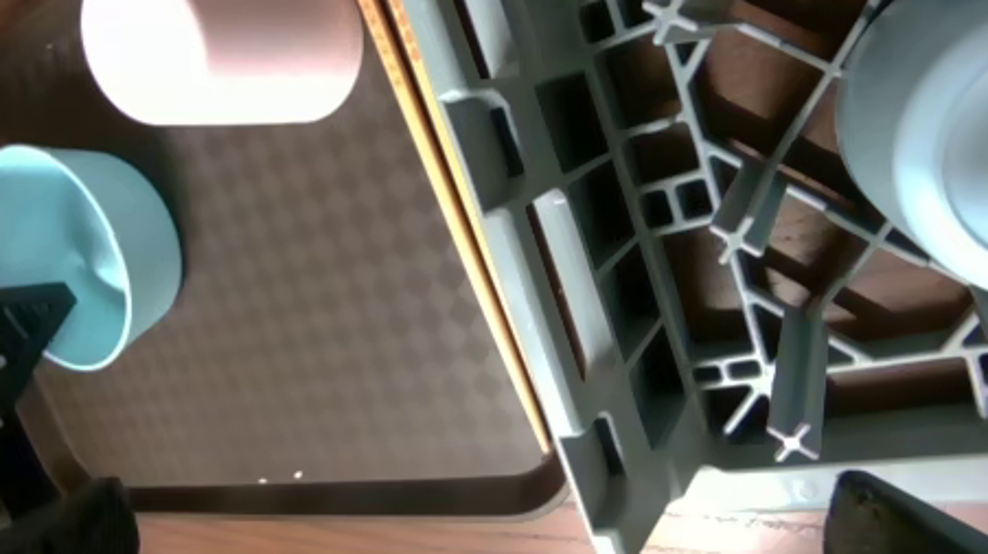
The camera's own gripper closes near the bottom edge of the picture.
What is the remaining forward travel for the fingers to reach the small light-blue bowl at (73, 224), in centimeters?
About 30.5 centimeters.

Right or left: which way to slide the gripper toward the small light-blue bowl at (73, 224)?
Left.

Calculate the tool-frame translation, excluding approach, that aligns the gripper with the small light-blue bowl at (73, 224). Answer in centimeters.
Left 22.5 centimeters and down 7.0 centimeters.

